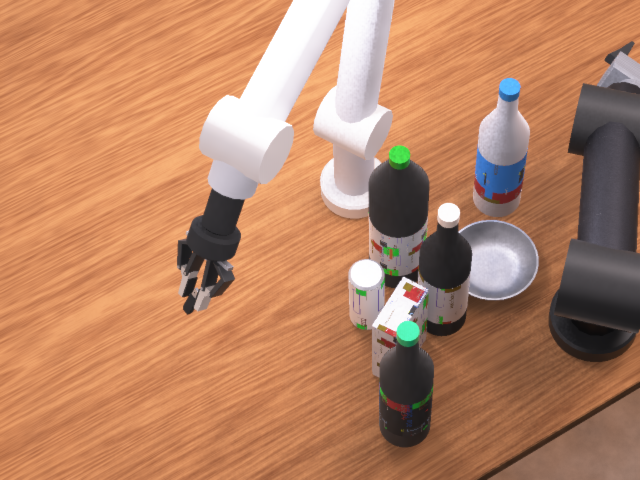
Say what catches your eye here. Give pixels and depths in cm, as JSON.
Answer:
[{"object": "bottle", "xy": [446, 273], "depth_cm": 230.5}]

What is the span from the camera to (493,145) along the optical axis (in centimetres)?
241.1

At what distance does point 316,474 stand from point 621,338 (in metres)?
0.498

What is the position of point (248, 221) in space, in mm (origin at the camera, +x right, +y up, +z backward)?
(-114, 29, -2583)

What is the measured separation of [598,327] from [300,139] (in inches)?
23.35

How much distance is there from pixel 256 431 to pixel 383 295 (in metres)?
0.276

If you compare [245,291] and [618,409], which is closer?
[245,291]

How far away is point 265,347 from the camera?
246.9 centimetres

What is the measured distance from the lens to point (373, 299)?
7.852 ft

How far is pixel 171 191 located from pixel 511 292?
57.2 cm

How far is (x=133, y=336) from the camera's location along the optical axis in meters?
2.486

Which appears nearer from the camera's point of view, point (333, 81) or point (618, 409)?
point (333, 81)

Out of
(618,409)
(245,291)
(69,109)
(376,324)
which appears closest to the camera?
(376,324)

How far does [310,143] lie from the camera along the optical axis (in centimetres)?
265.5

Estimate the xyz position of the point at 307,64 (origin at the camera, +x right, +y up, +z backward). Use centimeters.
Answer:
(-1.6, 22.2, -205.2)

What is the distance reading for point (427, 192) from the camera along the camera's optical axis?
232.6 centimetres

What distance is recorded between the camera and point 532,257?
250.6 centimetres

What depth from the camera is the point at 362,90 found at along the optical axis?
234.8 cm
